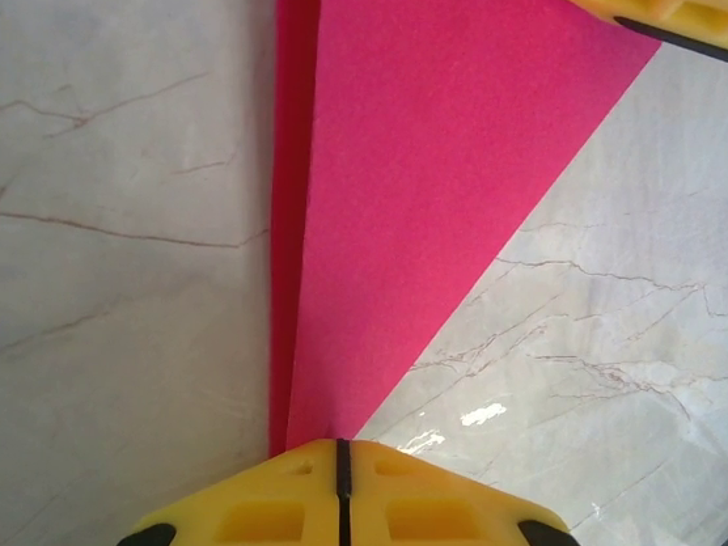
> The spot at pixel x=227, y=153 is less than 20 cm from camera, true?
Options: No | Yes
Yes
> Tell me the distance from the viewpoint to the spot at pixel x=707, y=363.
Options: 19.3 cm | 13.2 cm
19.3 cm
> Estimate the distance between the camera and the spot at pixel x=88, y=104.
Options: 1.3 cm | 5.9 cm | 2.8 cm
5.9 cm
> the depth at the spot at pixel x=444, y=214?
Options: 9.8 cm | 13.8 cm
9.8 cm
